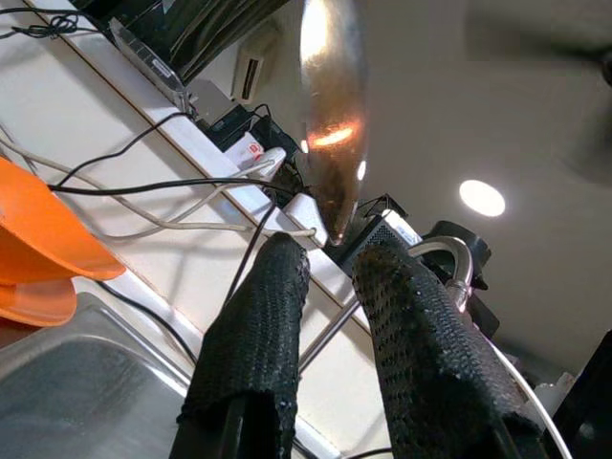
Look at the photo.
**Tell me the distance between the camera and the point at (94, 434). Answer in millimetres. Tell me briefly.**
Close to 401 millimetres.

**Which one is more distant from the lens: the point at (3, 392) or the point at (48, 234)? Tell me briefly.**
That's the point at (48, 234).

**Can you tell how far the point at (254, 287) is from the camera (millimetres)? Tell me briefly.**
75 millimetres from the camera.

